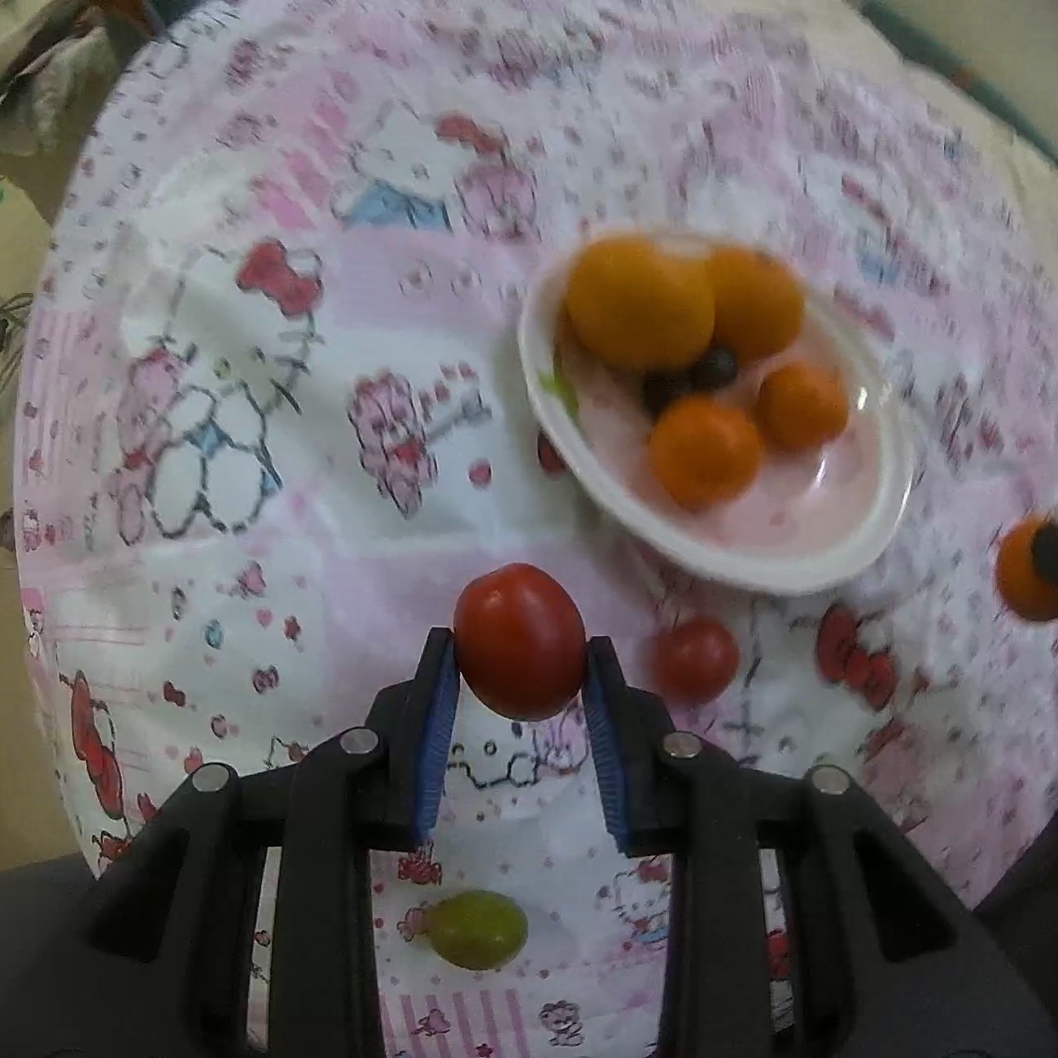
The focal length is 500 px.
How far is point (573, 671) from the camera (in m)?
0.114
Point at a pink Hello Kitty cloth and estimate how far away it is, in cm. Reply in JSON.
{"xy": [277, 431], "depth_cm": 16.9}
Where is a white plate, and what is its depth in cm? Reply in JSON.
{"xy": [815, 519], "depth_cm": 19.6}
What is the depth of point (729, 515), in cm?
19.4
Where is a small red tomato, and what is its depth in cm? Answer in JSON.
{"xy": [522, 640], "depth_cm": 11.0}
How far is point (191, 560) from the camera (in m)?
0.145
